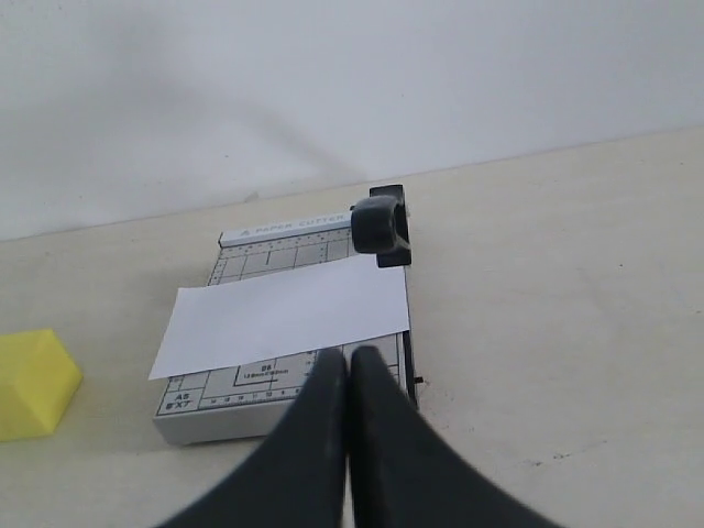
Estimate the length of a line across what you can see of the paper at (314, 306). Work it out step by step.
True size: about 20.5 cm
Opposite edges: (165, 335), (405, 290)
Size in the image = sqrt((405 - 165)^2 + (335 - 290)^2) = 244 px
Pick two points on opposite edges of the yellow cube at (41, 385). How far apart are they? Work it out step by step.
True size: about 8.4 cm
Opposite edges: (41, 330), (41, 435)
Size in the image = 435 - 330 = 105 px
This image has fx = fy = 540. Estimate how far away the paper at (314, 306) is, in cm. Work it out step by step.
Depth = focal length * true size / size in the image = 540 * 20.5 / 244 = 45.4 cm
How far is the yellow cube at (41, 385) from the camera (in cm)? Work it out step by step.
Depth = focal length * true size / size in the image = 540 * 8.4 / 105 = 43.2 cm
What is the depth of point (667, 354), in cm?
37.8
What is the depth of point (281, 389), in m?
0.377
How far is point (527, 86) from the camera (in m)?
0.607
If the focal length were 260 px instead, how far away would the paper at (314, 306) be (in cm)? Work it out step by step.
Depth = focal length * true size / size in the image = 260 * 20.5 / 244 = 21.8 cm
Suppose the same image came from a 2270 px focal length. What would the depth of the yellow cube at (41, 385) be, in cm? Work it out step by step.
Depth = focal length * true size / size in the image = 2270 * 8.4 / 105 = 181.6 cm
